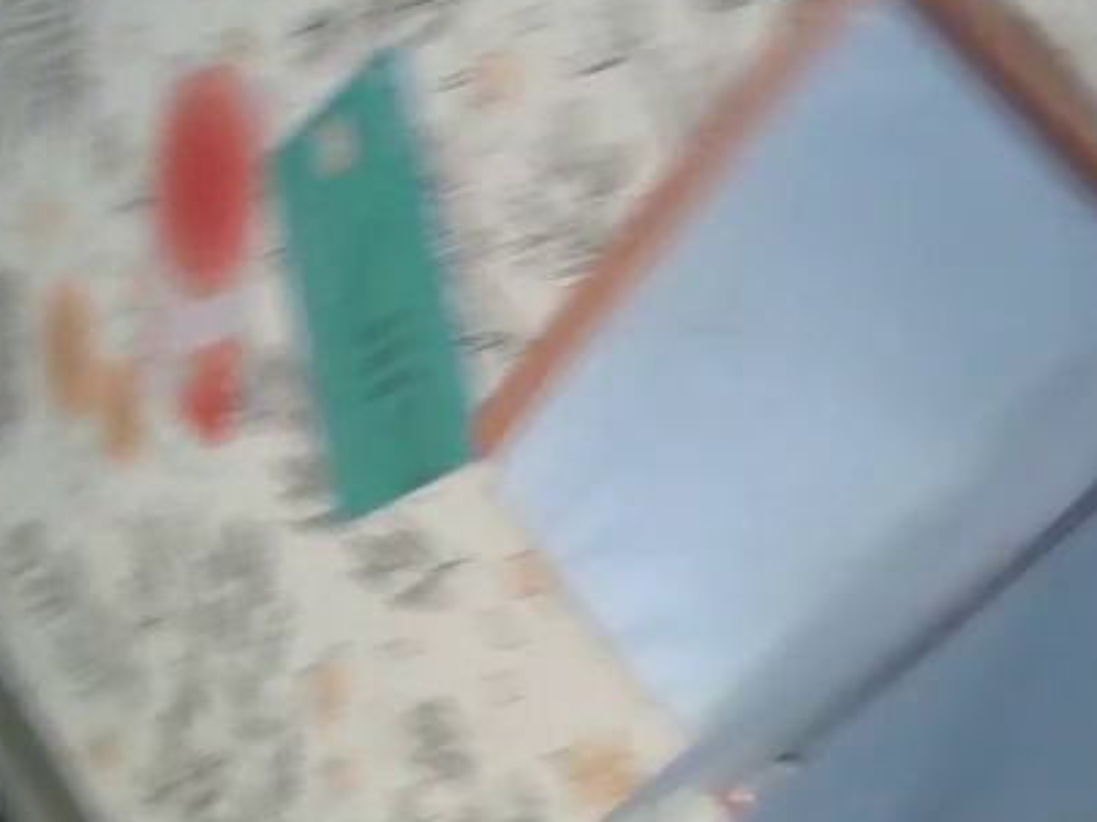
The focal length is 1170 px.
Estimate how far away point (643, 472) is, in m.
0.172
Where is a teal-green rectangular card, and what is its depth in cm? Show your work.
Location: (349, 175)
Opposite edges: (335, 96), (406, 493)
Apparent span = √((406 - 335)² + (493 - 96)²) = 403 px
Physical span ≈ 8.5 cm
Distance = focal length · physical span / apparent span = 1170 · 8.5 / 403 = 24.7 cm
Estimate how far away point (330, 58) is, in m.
0.243
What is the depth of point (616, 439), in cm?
17.6
